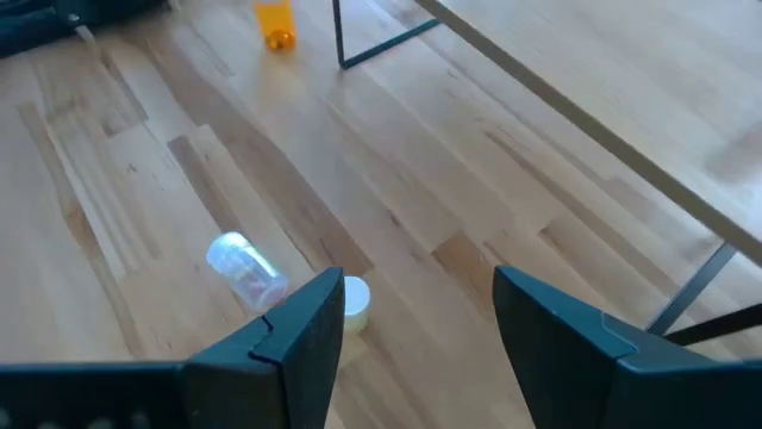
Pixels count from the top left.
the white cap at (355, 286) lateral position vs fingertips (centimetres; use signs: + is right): -3.2
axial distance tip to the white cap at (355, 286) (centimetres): 12.4
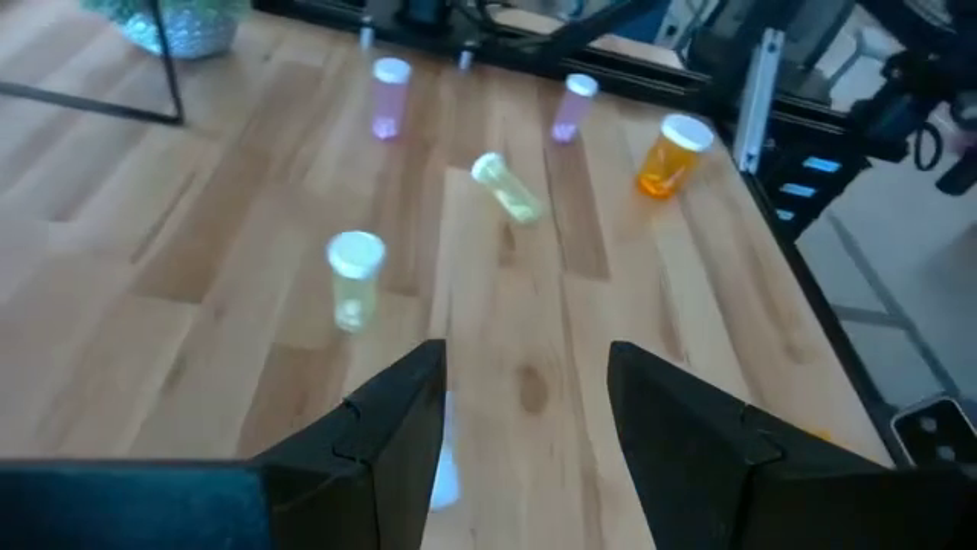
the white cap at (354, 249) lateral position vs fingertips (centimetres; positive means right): -8.1
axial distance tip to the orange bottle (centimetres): 33.8
